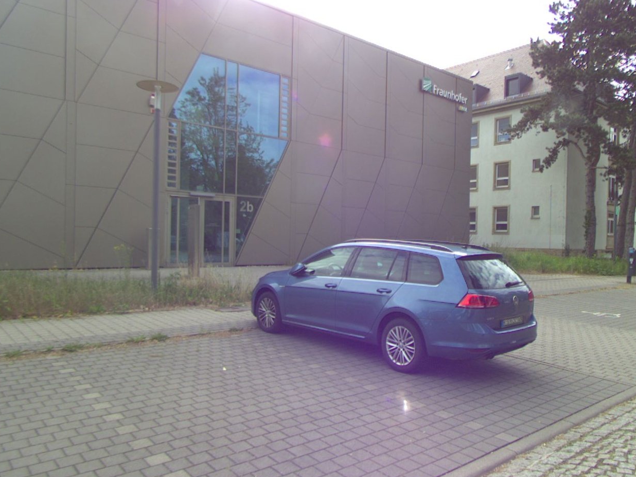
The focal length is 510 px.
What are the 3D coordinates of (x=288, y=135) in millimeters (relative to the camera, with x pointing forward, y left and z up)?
(20649, 1147, 3979)

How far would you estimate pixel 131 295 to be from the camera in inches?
375

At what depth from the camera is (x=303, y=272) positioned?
733cm

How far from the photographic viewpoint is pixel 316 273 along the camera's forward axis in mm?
7143

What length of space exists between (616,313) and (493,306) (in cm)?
717

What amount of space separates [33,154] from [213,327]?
10.4 m

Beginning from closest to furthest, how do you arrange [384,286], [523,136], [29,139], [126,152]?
[384,286], [29,139], [126,152], [523,136]

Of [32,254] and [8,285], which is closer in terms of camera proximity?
[8,285]

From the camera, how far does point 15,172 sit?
48.8 ft

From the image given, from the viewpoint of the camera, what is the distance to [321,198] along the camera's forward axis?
71.3ft

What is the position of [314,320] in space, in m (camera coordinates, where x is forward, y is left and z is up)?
(7.05, 0.04, -1.09)

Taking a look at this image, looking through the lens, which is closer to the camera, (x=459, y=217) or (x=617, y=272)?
(x=617, y=272)

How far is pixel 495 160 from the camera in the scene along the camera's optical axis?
1592 inches

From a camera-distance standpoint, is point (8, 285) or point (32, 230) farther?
point (32, 230)

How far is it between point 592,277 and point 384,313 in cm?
1715

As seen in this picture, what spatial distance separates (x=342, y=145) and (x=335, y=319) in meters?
16.5

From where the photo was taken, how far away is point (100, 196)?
16268mm

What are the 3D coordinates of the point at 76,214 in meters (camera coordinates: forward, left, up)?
(15.85, 7.28, 0.68)

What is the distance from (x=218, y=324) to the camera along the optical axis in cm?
807

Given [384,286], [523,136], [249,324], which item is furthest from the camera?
[523,136]

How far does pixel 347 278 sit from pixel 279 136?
14600 mm

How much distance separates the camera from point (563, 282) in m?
17.2

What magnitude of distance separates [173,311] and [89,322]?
1543mm
